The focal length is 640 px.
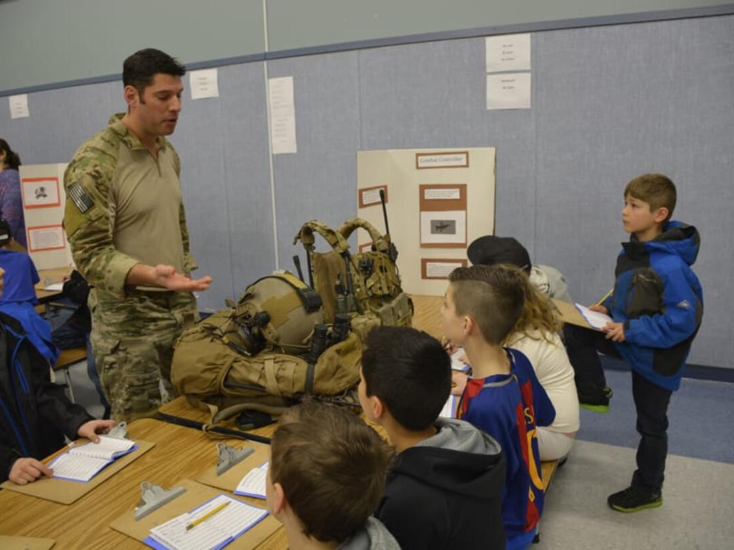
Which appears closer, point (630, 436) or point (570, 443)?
point (570, 443)

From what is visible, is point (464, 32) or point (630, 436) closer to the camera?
point (630, 436)

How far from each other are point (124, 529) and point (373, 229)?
5.26ft

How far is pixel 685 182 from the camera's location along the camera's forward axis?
3707mm

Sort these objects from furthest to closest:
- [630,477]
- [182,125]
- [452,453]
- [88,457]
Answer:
[182,125]
[630,477]
[88,457]
[452,453]

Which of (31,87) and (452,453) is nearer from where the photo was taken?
(452,453)

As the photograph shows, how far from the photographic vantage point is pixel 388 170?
3230 mm

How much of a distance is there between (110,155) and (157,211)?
0.27 m

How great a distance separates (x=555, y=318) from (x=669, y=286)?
1.55ft

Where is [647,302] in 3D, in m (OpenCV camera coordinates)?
(1.03, 0.10, 2.38)

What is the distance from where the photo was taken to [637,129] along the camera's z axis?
12.4ft

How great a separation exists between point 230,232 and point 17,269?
2237mm

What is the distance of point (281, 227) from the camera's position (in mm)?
5062

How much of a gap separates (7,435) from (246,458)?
79 centimetres

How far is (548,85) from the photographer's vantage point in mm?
3909

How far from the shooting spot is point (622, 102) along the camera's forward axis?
3.77 metres

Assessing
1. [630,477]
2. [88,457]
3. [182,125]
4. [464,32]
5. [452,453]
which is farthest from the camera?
[182,125]

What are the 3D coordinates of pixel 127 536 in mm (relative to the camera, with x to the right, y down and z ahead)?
(-515, 565, 1364)

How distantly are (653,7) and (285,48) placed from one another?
98.3 inches

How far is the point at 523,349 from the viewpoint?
208cm

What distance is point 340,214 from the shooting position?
480 cm

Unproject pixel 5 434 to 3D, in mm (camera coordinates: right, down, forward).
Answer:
(-1087, 482, 1896)

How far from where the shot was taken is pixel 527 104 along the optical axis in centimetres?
398
